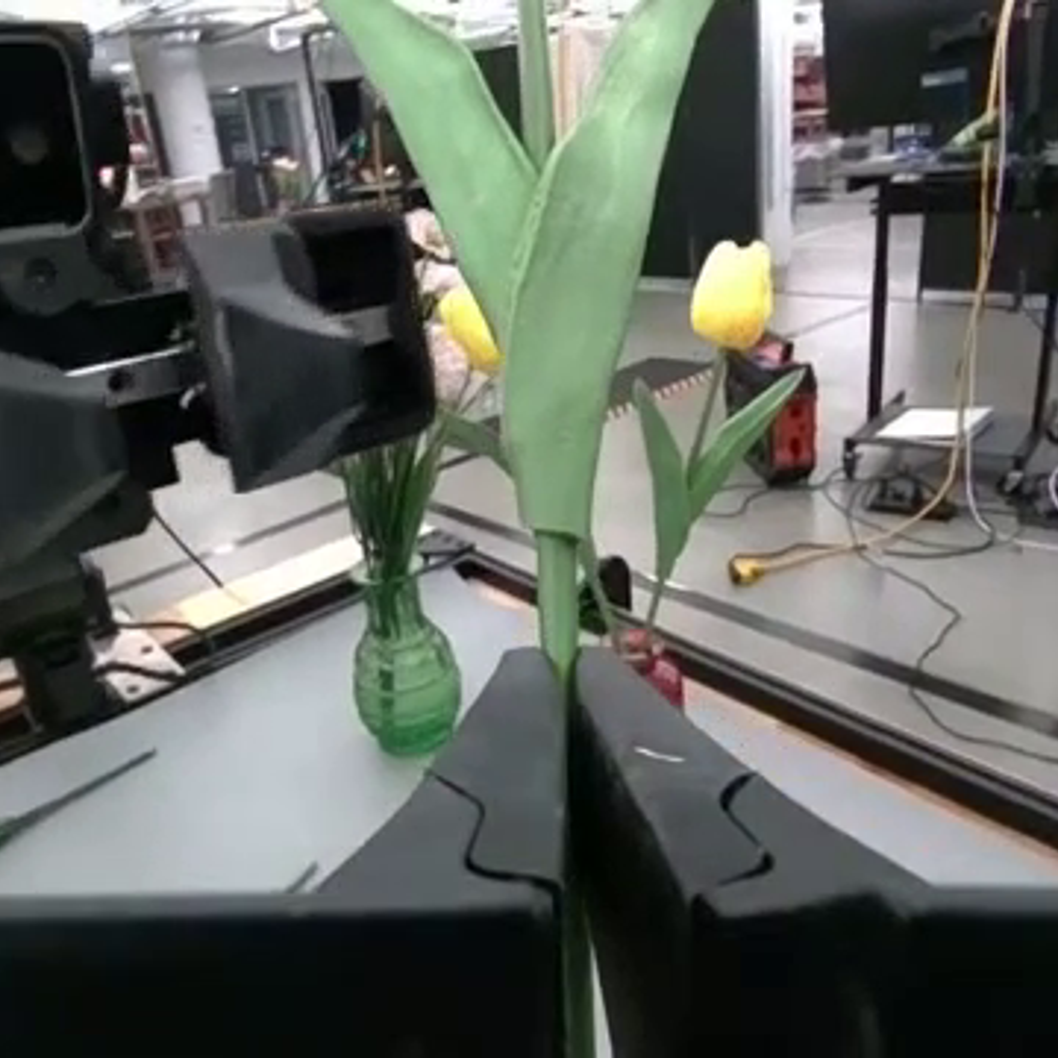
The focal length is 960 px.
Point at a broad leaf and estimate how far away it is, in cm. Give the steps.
Position in the image: (586, 233)
Edge pixels: (524, 243), (639, 270)
Size in pixels = √((639 − 524)² + (270 − 243)²) = 118 px
Actual size ≈ 1.5 cm
Distance from the camera = focal length × actual size ÷ size in pixels = 960 × 1.5 ÷ 118 = 12.2 cm
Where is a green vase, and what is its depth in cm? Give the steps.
Position in the image: (404, 656)
Edge pixels: (407, 577), (407, 753)
Size in pixels = 753 − 577 = 176 px
Actual size ≈ 12.4 cm
Distance from the camera = focal length × actual size ÷ size in pixels = 960 × 12.4 ÷ 176 = 67.6 cm
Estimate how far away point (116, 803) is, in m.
0.648
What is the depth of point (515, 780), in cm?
7.2
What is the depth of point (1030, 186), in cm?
263.6
